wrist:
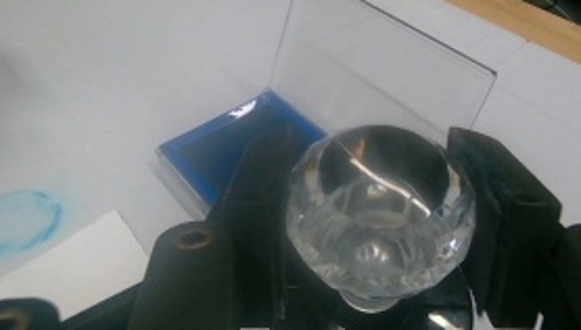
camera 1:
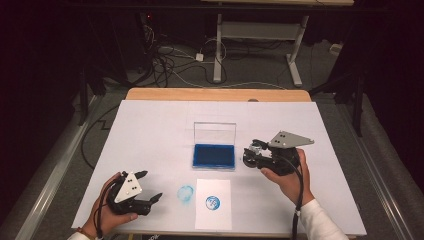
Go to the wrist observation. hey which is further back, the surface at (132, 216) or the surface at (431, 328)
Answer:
the surface at (132, 216)
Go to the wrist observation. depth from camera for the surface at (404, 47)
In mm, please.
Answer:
232 mm
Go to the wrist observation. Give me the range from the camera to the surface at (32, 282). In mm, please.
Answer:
241 mm
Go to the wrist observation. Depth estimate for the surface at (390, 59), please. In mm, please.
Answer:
243 mm
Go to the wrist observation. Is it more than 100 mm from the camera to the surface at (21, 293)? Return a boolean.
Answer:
true
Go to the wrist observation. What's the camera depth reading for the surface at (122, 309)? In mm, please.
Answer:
72 mm
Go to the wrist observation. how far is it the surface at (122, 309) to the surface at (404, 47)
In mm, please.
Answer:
200 mm
